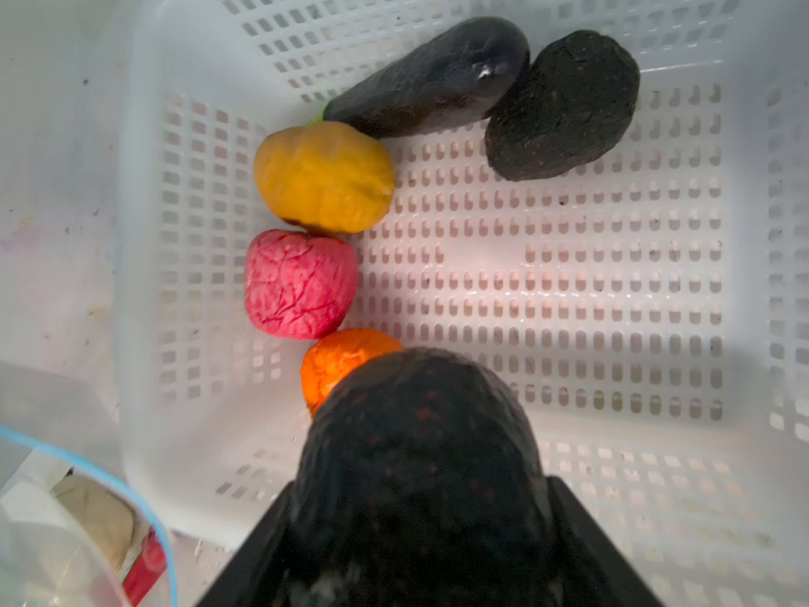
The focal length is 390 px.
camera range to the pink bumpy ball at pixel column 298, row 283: 8.7 inches
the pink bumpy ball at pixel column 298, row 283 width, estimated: 2.5 inches
